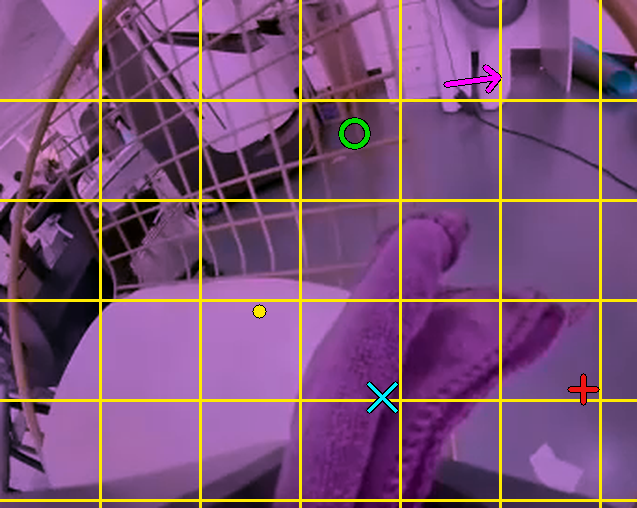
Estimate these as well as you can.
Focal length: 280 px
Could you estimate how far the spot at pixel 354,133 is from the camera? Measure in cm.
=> 142.7 cm
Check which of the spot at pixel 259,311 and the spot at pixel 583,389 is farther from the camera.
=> the spot at pixel 583,389
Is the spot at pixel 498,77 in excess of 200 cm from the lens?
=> no
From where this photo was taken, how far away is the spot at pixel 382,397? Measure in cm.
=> 4.6 cm
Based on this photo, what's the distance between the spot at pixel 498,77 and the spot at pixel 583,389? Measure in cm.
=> 131.5 cm
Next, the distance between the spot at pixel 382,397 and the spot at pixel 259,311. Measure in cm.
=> 20.3 cm
